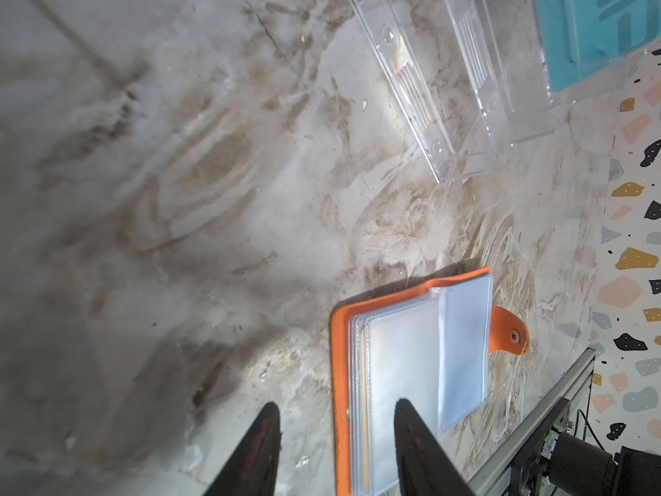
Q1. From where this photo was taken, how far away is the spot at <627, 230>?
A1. Somewhere near 20.2 in.

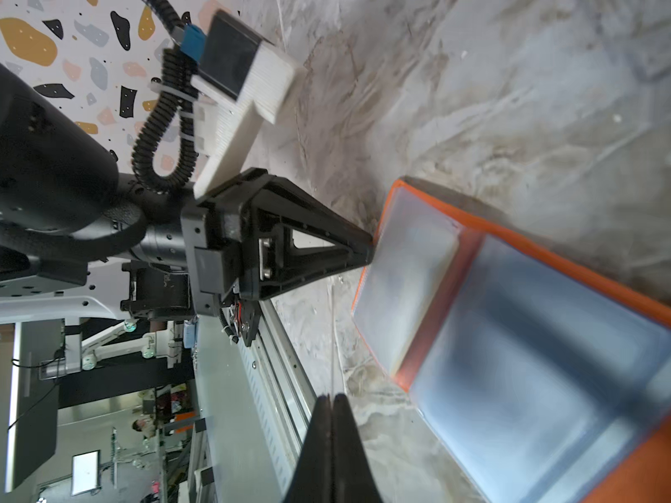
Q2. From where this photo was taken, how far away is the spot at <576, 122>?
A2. Somewhere near 4.2 in.

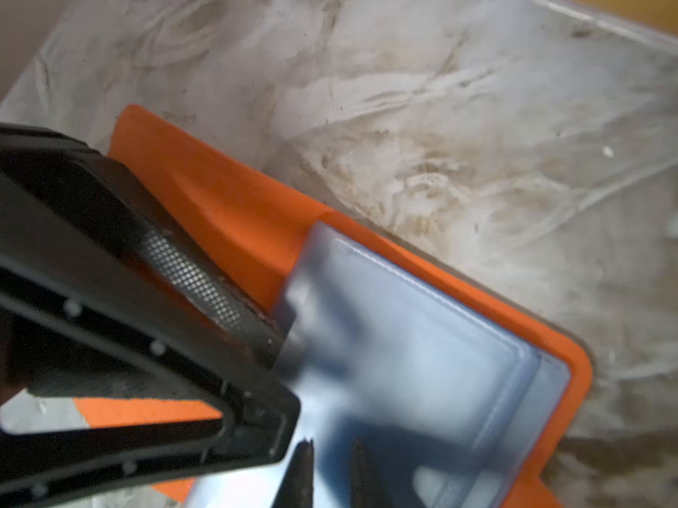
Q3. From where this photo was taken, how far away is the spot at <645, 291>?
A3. Somewhere near 3.2 in.

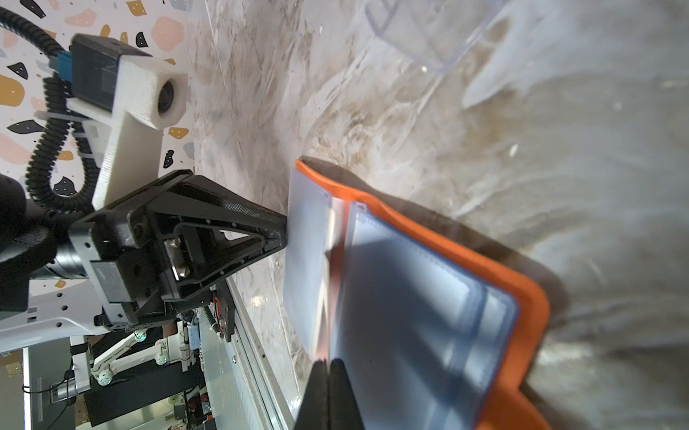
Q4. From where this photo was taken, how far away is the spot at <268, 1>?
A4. Somewhere near 7.7 in.

